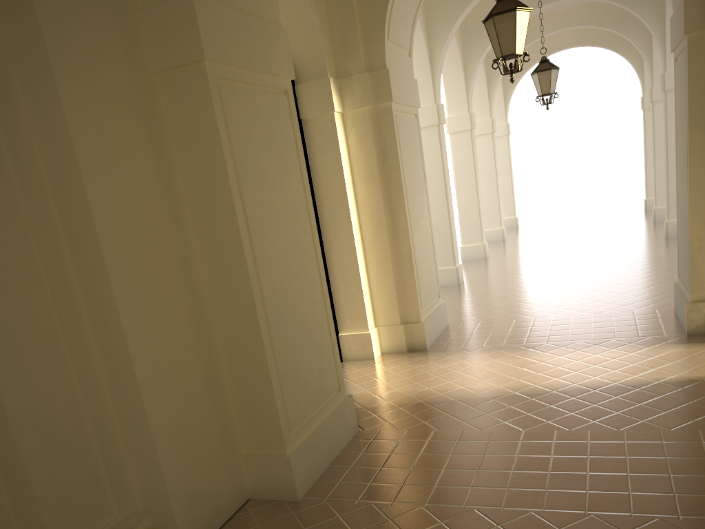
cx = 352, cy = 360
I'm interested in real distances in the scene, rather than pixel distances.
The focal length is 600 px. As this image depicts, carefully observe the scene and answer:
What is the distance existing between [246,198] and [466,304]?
25.5 feet

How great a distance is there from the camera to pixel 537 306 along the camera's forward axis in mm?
10775

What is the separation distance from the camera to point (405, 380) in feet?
26.2

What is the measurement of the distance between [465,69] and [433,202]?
5004 mm

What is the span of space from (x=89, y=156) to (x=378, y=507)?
333 centimetres

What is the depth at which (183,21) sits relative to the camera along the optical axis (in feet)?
14.1

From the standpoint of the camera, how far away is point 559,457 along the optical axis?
525cm

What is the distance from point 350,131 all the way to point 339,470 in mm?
5148

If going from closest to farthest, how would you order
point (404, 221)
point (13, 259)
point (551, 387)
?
point (13, 259)
point (551, 387)
point (404, 221)

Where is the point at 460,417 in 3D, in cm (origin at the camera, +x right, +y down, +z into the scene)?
(116, 60, 647)

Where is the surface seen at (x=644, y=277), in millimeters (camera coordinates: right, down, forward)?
(5601, -1586, 11554)

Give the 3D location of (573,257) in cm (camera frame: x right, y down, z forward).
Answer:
(556, -261, 1520)

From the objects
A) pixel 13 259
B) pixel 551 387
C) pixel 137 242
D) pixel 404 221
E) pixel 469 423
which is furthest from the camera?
pixel 404 221

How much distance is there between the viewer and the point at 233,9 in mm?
4691

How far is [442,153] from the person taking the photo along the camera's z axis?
1333 centimetres

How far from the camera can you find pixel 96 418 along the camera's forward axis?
14.0 feet

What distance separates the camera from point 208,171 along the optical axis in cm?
464

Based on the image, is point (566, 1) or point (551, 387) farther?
point (566, 1)

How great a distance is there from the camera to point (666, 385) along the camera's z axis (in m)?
6.38

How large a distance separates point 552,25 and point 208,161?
17.8 metres

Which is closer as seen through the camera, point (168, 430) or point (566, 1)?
point (168, 430)

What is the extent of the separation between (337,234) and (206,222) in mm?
4185

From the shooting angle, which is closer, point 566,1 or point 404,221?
point 404,221
